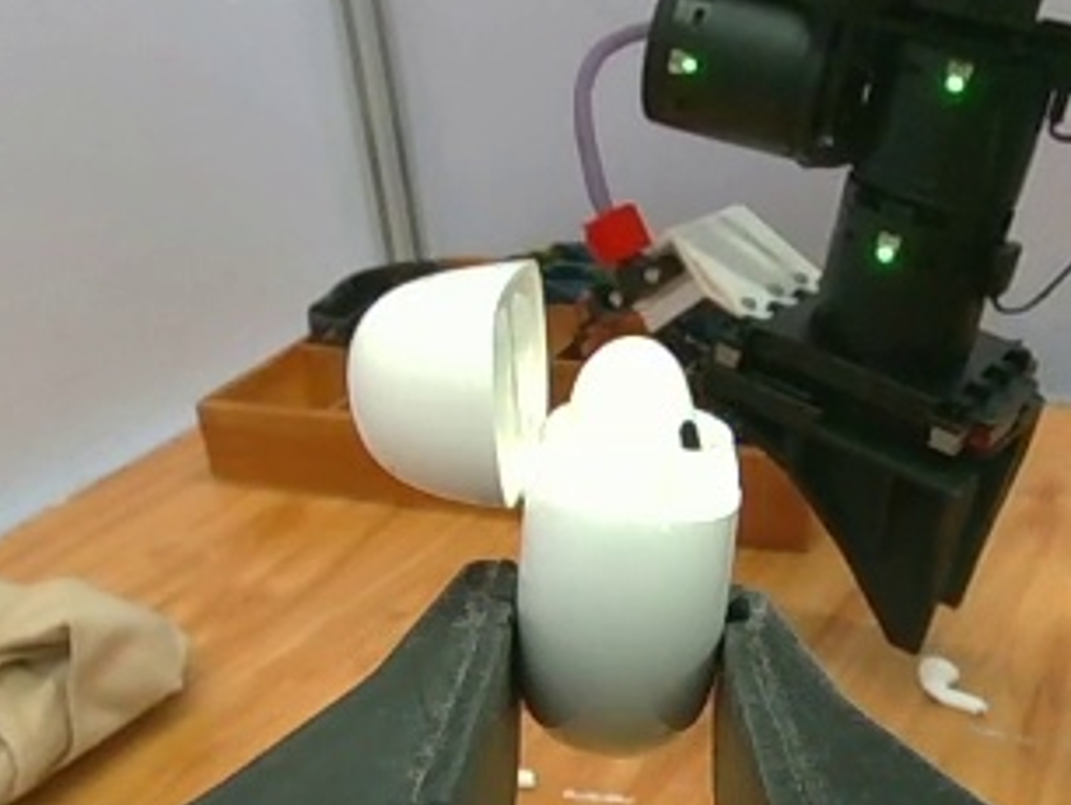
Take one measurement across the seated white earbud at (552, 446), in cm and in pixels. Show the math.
Real span ≈ 4.7 cm
Opposite edges: (445, 275), (705, 690)
Span in pixels = √((705 - 445)² + (690 - 275)²) = 490 px
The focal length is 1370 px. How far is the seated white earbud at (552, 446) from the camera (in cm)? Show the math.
Depth = focal length · real span / span in pixels = 1370 · 4.7 / 490 = 13.1 cm
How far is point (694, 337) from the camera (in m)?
0.496
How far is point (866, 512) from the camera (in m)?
0.477
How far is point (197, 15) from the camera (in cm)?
85.2
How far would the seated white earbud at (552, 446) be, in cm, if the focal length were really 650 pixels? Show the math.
Depth = focal length · real span / span in pixels = 650 · 4.7 / 490 = 6.2 cm
